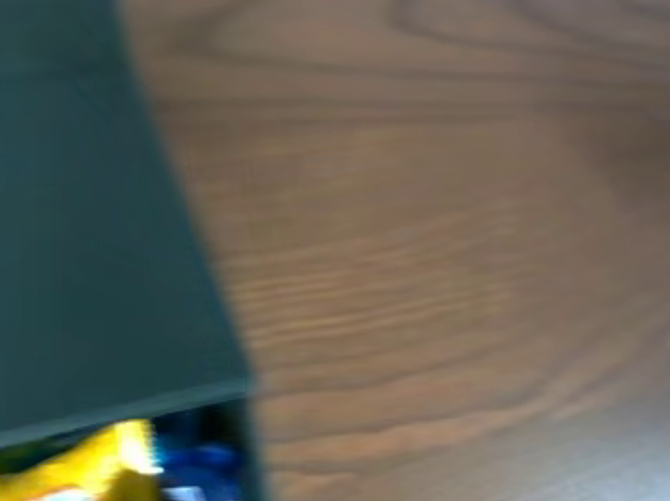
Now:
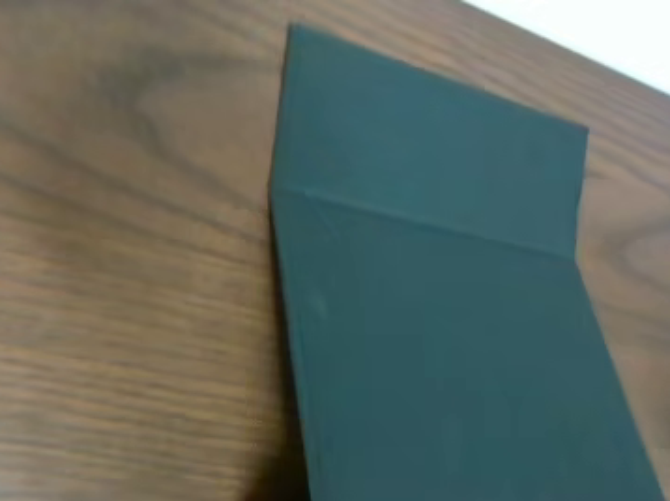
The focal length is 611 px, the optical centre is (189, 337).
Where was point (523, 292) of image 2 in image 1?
[35, 115]
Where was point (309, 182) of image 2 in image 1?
out of view
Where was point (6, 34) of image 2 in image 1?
out of view
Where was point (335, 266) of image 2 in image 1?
out of view
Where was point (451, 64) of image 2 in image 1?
out of view
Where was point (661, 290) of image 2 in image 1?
[281, 64]
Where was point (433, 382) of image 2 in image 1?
out of view
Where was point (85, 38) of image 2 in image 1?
out of view
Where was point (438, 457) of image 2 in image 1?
out of view
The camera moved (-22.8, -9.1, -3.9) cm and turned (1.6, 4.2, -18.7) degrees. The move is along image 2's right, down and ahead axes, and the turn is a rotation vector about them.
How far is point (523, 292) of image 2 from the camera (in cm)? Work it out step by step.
Match in image 1: (35, 115)
Lens distortion: small
With the camera's turn undone = (35, 115) rotated by (-1.6, -4.2, 18.7) degrees = (67, 85)
Shift in x = 67 - 523 = -456 px
Pixels from centre = 67 - 189 = -122 px
Depth = (focal length * move right - pixels from centre * move ahead) / shift = (611 * (-22.8) - (-122) * (-3.9)) / (-456) = (-13930.8 - 475.8) / (-456) = -14406.6 / (-456) = 31.6 cm
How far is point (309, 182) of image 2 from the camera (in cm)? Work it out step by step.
Match in image 1: out of view, so can't triangulate
Depth by eye: about 28.1 cm
